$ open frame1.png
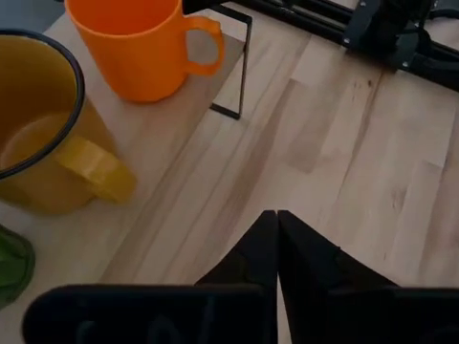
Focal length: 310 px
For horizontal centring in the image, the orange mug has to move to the right.
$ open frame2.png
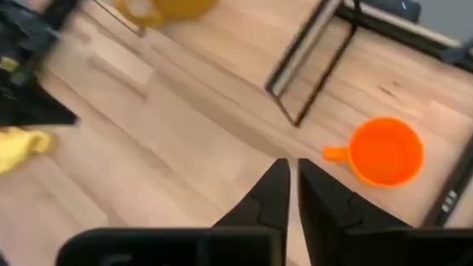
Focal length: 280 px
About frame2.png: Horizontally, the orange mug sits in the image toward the right.
